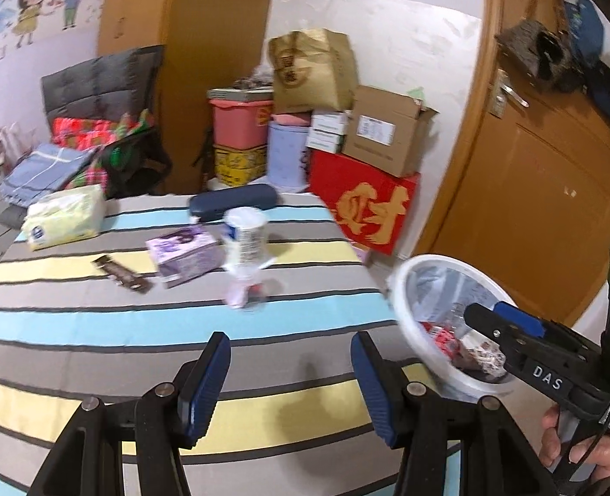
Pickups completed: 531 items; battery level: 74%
Report the depth value at the striped bed at pixel (122, 345). (in inches)
7.5

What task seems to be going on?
Clearing items into a bin

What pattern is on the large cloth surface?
Wide colored stripes

Find the real distance, not the image one, between pixel (280, 75) and the spot at pixel (246, 241). (in inches)
31.0

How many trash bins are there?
There is one trash bin.

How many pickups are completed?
531 items

